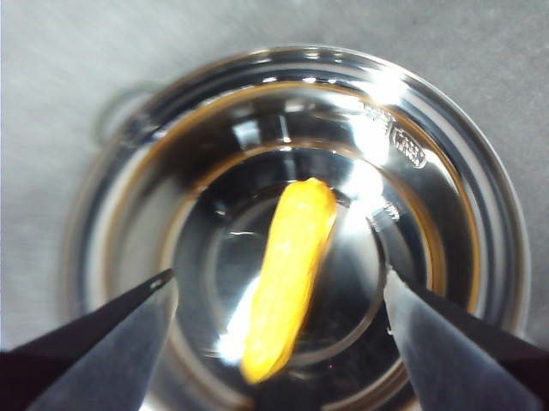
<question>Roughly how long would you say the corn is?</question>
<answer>133 millimetres</answer>
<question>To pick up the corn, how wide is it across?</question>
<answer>34 millimetres</answer>
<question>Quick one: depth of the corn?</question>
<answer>249 millimetres</answer>
